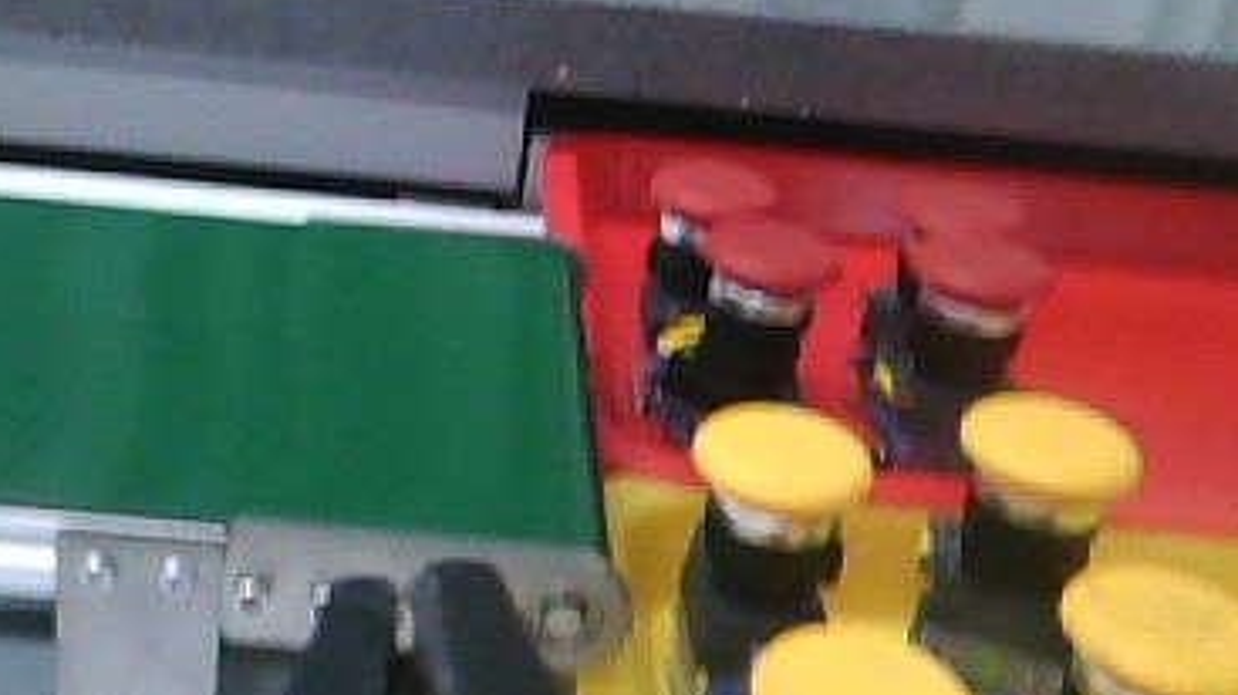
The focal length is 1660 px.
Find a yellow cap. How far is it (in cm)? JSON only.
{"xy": [794, 463], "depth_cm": 35.4}
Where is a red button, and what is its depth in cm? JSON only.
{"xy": [770, 254], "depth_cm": 44.9}
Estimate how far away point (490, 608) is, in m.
0.105
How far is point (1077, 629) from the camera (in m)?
0.317
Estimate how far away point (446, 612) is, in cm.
10.4
